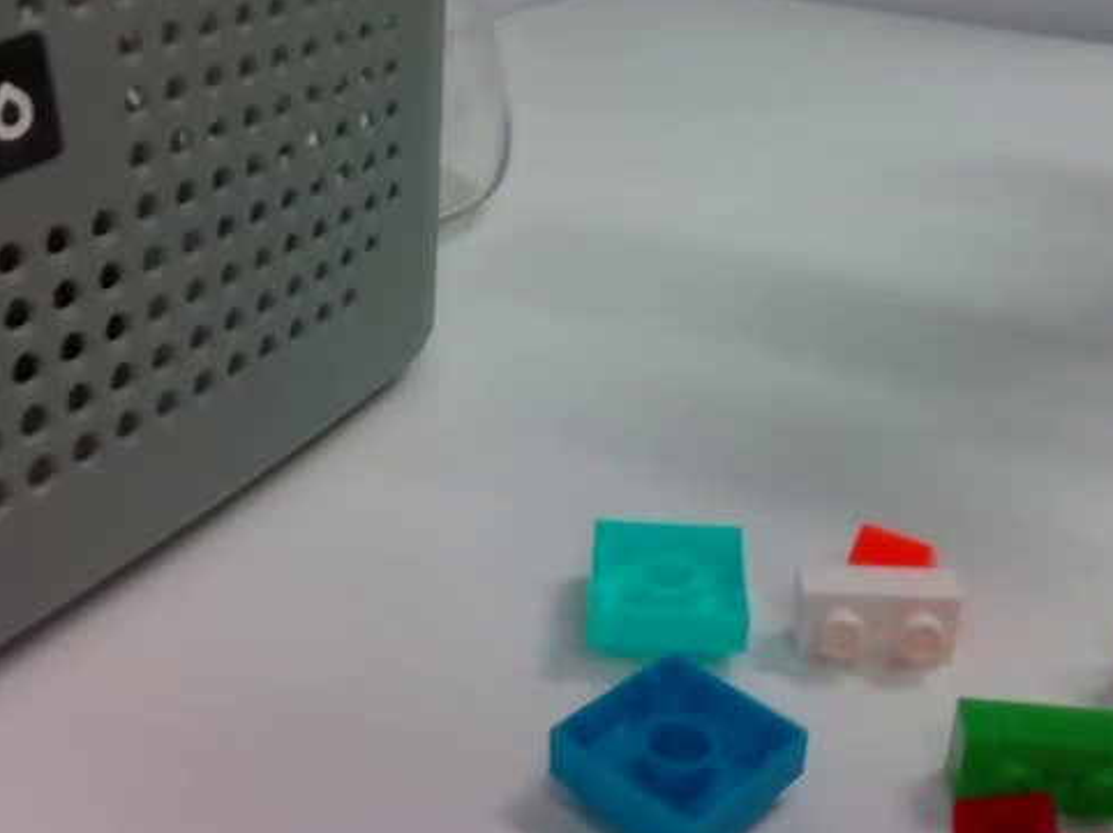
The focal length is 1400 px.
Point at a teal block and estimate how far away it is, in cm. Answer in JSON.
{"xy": [666, 587], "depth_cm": 28.4}
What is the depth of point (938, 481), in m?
0.348
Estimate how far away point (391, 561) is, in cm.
30.4
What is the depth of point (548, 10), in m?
0.826
